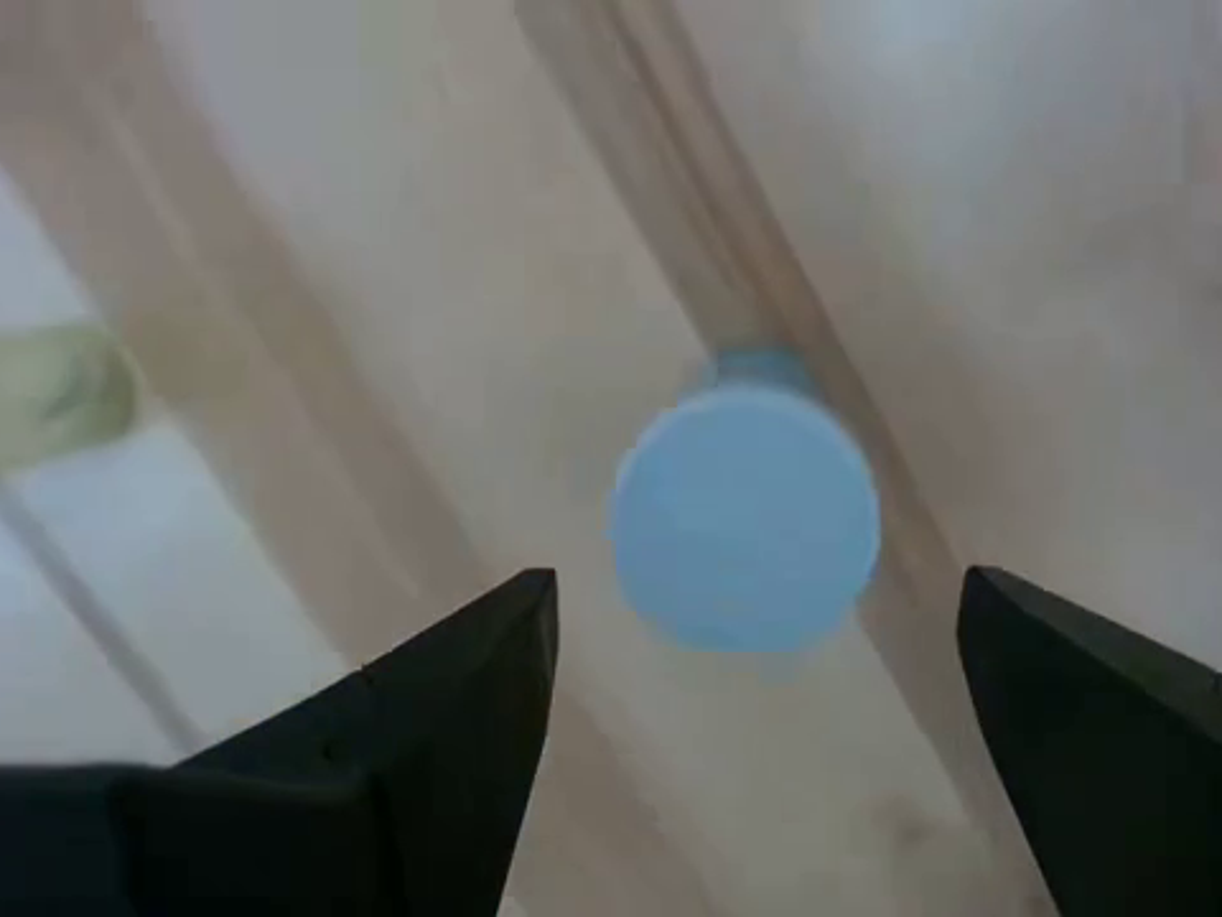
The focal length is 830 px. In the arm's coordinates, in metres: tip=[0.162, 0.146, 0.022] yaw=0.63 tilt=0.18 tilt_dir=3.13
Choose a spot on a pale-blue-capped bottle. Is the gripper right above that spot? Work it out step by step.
Pale-blue-capped bottle: at (744, 520)
Going straight down, the gripper lands at: (775, 531)
Error right in the image ≈ -0.001 m
Error up in the image ≈ 0.021 m
Image right, in the arm's axes = (cos(yaw), sin(yaw)) = (cos(0.63), sin(0.63)) = (0.808, 0.589)
Image up, in the arm's axes = (-sin(yaw), cos(yaw)) = (-0.589, 0.808)
Move = error right · image right + error up · image up = -0.001 · (0.808, 0.589) + 0.021 · (-0.589, 0.808) = (-0.013, 0.016) m
Goal = tip + move = (0.162, 0.146) + (-0.013, 0.016) = (0.149, 0.162) m
Distance to move = √((-0.013)² + 0.016²) = 0.021 m
Lined up (within 0.02 m)? 0.021 ≥ 0.02, so no
